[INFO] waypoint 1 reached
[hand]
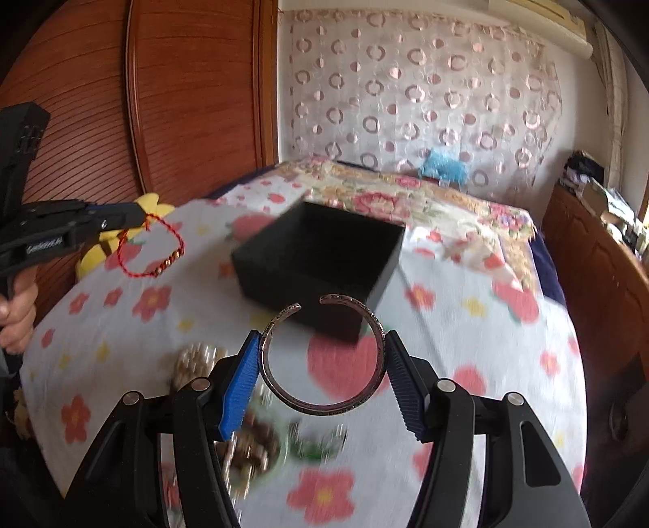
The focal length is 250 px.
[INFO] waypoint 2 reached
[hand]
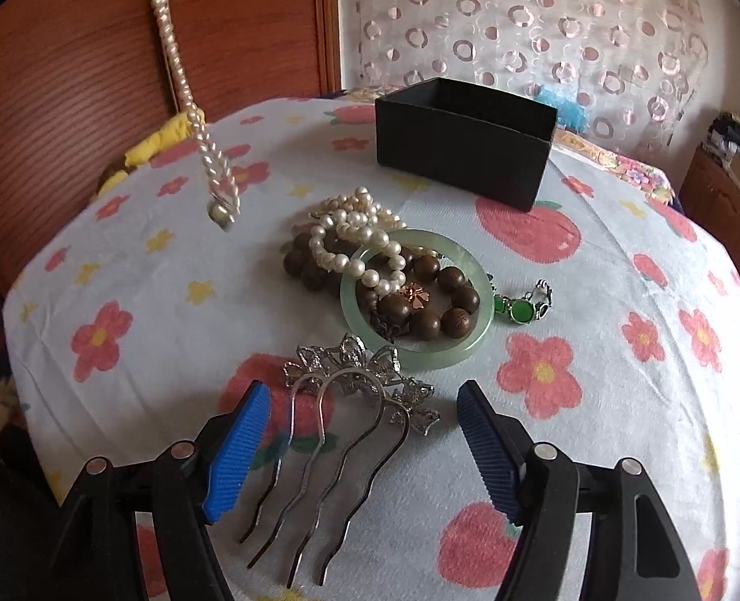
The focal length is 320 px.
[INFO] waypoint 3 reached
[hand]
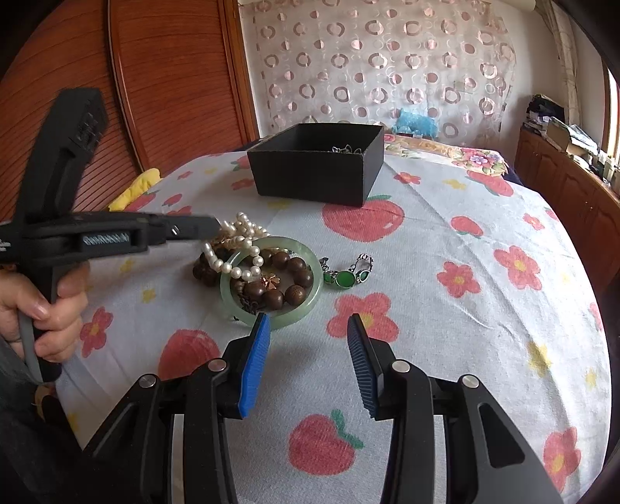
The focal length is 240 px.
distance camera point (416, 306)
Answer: I'd estimate 0.143 metres.
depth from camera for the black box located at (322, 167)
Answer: 0.214 metres.
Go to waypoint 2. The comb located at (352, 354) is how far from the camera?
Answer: Maybe 0.122 metres.
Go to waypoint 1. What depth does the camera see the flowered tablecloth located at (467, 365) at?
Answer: I'd say 0.187 metres.
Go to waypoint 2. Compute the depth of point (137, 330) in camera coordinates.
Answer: Approximately 0.145 metres.
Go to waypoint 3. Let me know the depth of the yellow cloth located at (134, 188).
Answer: 0.532 metres, roughly.
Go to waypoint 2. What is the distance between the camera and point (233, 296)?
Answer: 0.159 metres, roughly.
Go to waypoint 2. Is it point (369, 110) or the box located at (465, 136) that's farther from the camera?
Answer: Point (369, 110), it's more distant.
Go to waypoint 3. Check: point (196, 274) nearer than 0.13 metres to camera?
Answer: no
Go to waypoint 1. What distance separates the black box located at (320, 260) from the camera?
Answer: 0.290 metres, roughly.
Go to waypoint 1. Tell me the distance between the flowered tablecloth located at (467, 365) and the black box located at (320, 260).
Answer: Best guess: 0.194 metres.
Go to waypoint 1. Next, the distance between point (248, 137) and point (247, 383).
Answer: Approximately 1.343 metres.
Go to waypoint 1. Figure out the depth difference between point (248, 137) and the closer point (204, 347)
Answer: My estimate is 0.937 metres.
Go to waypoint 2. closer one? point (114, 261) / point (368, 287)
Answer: Point (368, 287) is closest.
